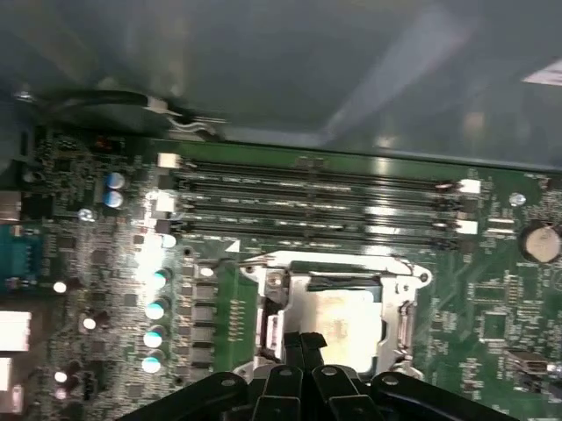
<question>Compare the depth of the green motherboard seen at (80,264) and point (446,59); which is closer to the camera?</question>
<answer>Point (446,59)</answer>
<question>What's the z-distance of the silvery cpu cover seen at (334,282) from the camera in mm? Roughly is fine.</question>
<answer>178 millimeters</answer>
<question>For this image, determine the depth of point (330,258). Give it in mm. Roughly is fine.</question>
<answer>182 millimeters</answer>
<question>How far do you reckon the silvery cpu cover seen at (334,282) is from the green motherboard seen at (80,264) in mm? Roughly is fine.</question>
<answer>127 millimeters</answer>
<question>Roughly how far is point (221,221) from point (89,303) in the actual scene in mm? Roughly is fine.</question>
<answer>77 millimeters</answer>
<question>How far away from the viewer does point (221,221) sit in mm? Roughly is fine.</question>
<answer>177 millimeters</answer>
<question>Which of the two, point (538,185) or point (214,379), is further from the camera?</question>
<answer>Point (538,185)</answer>
